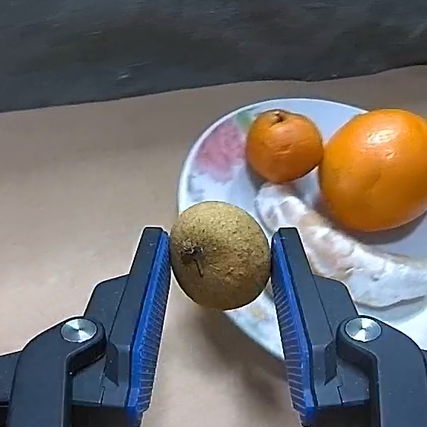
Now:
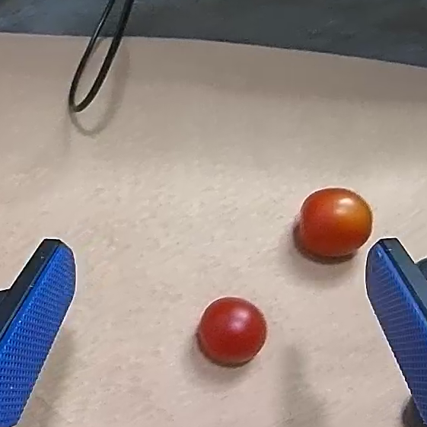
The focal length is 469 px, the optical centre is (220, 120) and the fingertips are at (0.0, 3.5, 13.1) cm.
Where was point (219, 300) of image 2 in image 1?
out of view
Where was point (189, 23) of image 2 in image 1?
out of view
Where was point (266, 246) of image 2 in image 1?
out of view
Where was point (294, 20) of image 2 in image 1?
out of view
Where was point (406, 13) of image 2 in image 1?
[50, 47]
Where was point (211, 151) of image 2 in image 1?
out of view
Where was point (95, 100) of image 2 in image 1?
out of view
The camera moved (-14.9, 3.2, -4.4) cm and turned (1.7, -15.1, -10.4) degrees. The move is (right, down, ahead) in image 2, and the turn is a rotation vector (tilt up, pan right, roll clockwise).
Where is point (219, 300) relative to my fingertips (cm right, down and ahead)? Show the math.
Same point in image 1: out of view, so can't triangulate
Estimated depth ≈ 16.6 cm
Right of the camera ≈ 0.0 cm
Down from the camera ≈ 6.7 cm
Offset = (right, down, depth) - fingertips = (0.0, 6.7, 16.6) - (0.0, 3.5, 13.1) = (0.0, 3.2, 3.5) cm
Between the fingers? no
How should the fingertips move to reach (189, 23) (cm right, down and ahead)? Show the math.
Same point in image 1: out of view, so can't triangulate
Estimated depth ≈ 29.6 cm
Right of the camera = (x - centre x) × depth / focal length = (189 - 220) × 29.6 / 469 = -2.0 cm
Down from the camera = (y - centre y) × depth / focal length = (23 - 120) × 29.6 / 469 = -6.1 cm
Offset = (right, down, depth) - fingertips = (-2.0, -6.1, 29.6) - (0.0, 3.5, 13.1) = (-2.0, -9.6, 16.5) cm
Between the fingers? no
